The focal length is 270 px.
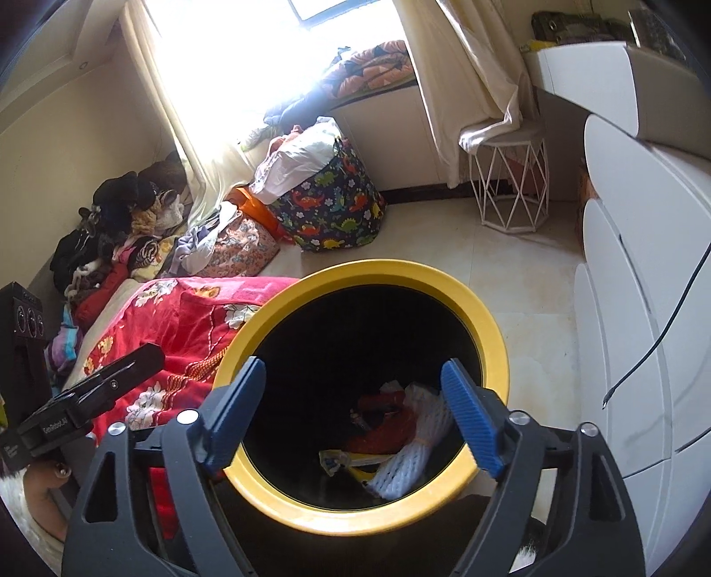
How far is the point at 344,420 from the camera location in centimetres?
41.4

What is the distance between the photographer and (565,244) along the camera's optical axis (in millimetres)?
829

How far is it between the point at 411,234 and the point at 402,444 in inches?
41.93

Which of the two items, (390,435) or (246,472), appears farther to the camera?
(390,435)

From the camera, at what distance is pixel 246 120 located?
1.61 meters

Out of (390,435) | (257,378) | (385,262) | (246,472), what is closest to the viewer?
(257,378)

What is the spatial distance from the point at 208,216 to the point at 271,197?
64.9 centimetres

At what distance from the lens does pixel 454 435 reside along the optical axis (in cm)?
25.9

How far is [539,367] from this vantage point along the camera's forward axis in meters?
0.59

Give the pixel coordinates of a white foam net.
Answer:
(409, 462)

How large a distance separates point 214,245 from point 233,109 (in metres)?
1.10

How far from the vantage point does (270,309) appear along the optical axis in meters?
0.30

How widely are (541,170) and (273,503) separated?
3.803 ft

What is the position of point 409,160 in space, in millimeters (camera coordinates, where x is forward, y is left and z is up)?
(1273, -286, 681)

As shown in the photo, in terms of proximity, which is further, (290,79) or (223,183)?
(223,183)

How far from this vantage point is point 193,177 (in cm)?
155.1

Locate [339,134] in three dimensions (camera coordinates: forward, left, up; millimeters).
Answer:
(1112, 67, 727)

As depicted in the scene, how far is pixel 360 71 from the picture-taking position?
1006 mm
